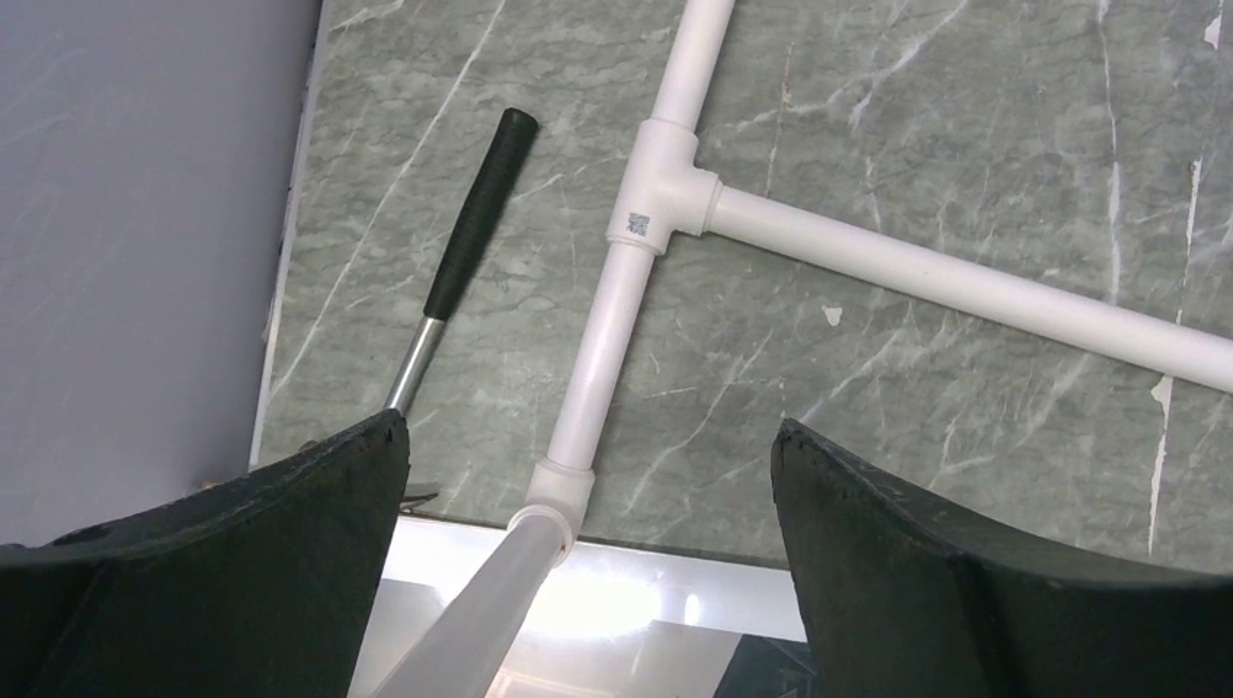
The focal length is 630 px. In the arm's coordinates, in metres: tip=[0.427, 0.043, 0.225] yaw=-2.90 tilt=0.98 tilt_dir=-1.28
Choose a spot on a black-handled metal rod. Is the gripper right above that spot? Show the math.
Black-handled metal rod: pixel (473, 218)
Spot straight below the gripper: (634, 416)
Offset right in the picture ≈ -0.091 m
Offset up in the picture ≈ 0.110 m
Picture right, in the arm's axes = (cos(yaw), sin(yaw)) = (cos(-2.90), sin(-2.90)) = (-0.971, -0.239)
Picture up, in the arm's axes = (-sin(yaw), cos(yaw)) = (0.239, -0.971)
Move = offset right × picture right + offset up × picture up = -0.091 × (-0.971, -0.239) + 0.110 × (0.239, -0.971) = (0.115, -0.085) m
New position = tip + move = (0.427, 0.043) + (0.115, -0.085) = (0.542, -0.042) m
Length of the move = √(0.115² + (-0.085)²) = 0.143 m
Lined up (within 0.02 m)? 0.143 ≥ 0.02, so no
